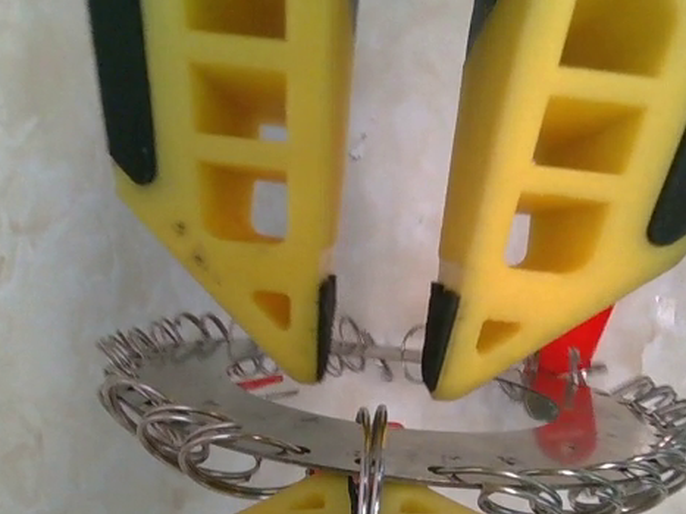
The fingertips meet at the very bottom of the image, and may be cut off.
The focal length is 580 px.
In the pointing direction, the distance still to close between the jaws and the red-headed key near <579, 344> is 4.6in.
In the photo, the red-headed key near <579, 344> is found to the right of the gripper.
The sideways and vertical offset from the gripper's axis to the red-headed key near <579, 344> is 3.2in to the right and 1.5in down.
